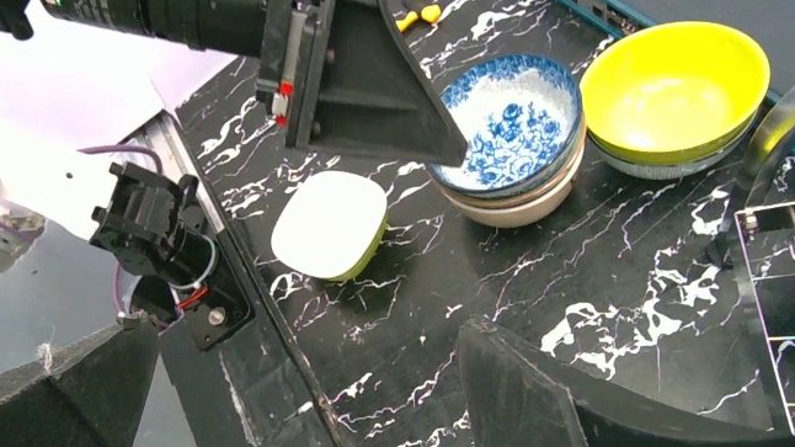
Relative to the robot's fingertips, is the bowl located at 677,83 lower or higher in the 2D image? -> higher
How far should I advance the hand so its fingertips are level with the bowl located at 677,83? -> about 275 millimeters
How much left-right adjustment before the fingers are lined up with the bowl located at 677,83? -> 273 millimeters right
